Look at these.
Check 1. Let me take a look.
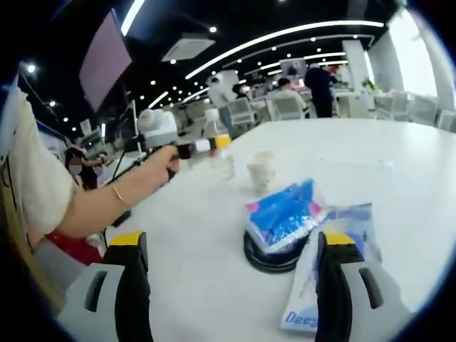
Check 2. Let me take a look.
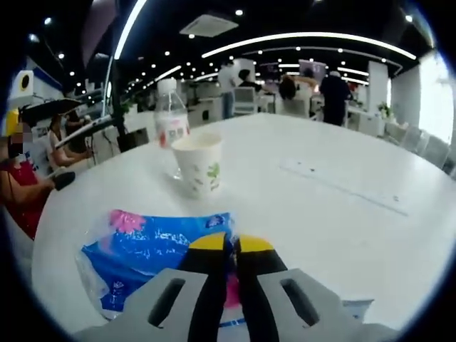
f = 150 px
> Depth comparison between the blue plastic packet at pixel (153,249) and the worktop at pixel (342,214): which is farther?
The worktop.
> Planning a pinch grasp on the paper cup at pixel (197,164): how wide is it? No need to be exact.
About 6 centimetres.
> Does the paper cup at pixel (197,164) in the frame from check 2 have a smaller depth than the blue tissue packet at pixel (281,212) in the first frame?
Yes.
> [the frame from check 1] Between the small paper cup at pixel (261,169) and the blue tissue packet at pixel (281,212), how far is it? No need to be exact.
About 13 centimetres.
